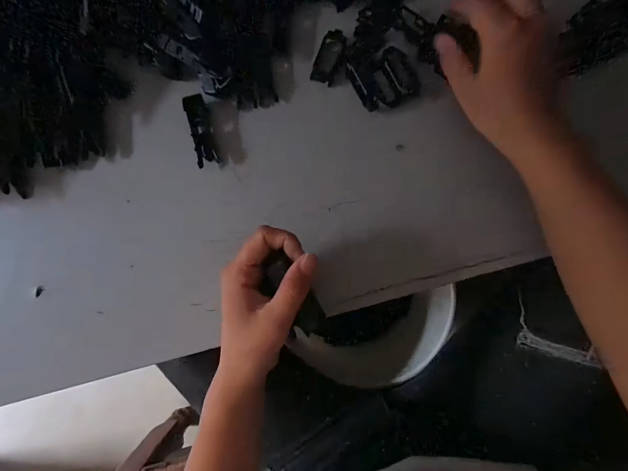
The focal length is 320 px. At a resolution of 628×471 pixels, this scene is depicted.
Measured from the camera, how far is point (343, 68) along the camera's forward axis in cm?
30.1

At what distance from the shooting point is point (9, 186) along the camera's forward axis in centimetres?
29.5

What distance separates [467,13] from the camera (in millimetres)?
240

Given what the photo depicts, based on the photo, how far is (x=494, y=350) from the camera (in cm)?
38.0

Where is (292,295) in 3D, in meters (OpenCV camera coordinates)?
(-0.015, 0.041, 0.217)

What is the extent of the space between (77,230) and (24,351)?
0.403 ft

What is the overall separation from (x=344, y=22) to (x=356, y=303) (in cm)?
26.4

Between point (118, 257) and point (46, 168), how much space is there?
103mm

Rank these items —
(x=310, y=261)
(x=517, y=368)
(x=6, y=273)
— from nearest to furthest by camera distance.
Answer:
(x=310, y=261), (x=6, y=273), (x=517, y=368)

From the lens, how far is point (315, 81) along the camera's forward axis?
302mm

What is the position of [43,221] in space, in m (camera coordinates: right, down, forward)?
(-0.258, -0.013, 0.300)

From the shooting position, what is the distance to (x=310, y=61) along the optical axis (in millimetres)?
300

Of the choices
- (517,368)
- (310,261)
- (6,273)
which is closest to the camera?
(310,261)

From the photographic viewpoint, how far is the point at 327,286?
295 millimetres

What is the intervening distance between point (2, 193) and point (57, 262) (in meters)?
0.079

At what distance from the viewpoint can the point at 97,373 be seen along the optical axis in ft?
0.982

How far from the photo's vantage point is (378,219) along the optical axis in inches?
11.85

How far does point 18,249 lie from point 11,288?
0.123 ft

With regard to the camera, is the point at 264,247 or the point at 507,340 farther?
the point at 507,340

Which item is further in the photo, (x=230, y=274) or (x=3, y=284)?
(x=3, y=284)

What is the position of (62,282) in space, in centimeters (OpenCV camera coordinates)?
(-24.1, 4.6, 30.2)

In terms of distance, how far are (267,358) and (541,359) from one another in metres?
0.305

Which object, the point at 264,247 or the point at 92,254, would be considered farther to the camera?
the point at 92,254
